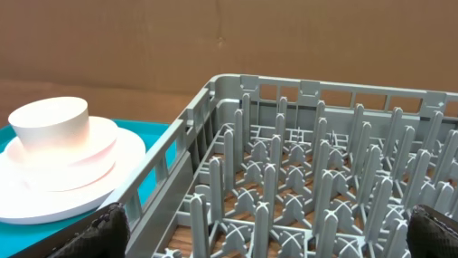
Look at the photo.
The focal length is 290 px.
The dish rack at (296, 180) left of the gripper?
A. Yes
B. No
B
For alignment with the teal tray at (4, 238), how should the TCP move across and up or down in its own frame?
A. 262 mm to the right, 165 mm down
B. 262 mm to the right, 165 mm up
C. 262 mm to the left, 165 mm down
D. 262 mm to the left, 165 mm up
C
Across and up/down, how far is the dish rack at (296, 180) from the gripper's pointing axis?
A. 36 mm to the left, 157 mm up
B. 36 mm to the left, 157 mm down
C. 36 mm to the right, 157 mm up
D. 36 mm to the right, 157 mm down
D
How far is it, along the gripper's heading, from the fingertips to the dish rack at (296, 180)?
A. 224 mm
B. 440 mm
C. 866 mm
A
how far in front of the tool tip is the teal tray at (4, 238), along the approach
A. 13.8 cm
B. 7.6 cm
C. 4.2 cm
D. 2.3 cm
A
